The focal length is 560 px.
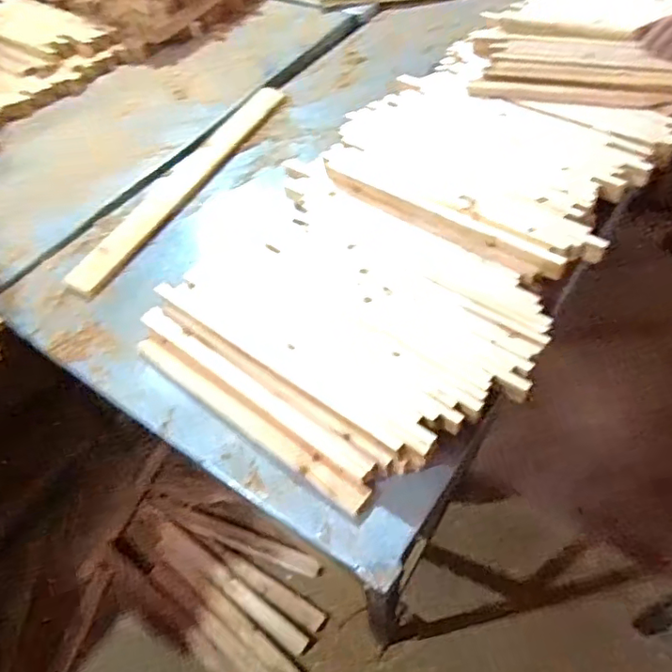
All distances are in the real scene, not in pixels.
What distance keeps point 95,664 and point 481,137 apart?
1417mm

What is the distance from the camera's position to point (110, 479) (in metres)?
1.473

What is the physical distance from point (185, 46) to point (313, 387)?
130.3 cm

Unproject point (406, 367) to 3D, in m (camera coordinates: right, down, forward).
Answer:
(0.107, 0.047, 0.852)

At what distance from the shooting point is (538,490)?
5.042ft

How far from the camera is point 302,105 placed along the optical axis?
4.725ft

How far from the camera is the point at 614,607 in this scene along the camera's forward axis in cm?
122.2

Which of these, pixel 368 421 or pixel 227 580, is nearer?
pixel 368 421

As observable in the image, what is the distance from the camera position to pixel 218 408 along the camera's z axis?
90.3 centimetres

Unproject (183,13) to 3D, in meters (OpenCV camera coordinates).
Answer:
(-0.442, -0.936, 1.646)

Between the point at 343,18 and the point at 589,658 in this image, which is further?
the point at 343,18

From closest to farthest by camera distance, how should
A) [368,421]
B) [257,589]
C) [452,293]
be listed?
[368,421], [452,293], [257,589]

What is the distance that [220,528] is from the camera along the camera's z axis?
56.07 inches

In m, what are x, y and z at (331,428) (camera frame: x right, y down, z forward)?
(-0.007, 0.137, 0.833)

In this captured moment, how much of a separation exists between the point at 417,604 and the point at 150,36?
1.681 meters

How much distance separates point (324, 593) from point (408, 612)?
0.647 ft

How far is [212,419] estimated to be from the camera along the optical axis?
89.6cm

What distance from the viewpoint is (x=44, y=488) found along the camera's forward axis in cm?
140.4

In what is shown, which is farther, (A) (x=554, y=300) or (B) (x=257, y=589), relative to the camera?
(B) (x=257, y=589)

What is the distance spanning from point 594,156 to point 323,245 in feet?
1.712

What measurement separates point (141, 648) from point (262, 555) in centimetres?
33.2

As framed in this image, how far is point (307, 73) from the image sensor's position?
150.2 centimetres

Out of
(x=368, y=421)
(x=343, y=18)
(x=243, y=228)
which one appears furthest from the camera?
(x=343, y=18)
